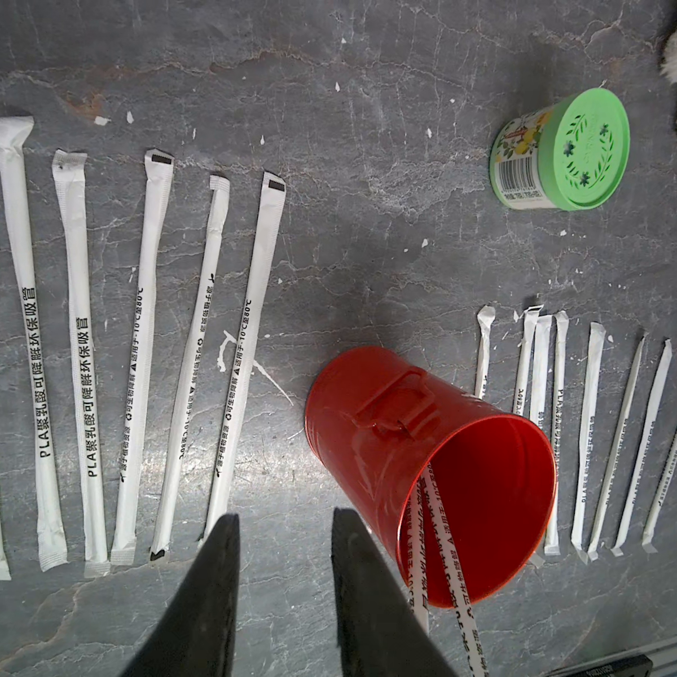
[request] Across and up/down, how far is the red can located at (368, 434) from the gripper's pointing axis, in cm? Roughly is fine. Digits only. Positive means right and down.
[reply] (4, 5)
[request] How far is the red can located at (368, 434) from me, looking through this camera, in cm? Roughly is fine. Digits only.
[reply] 19
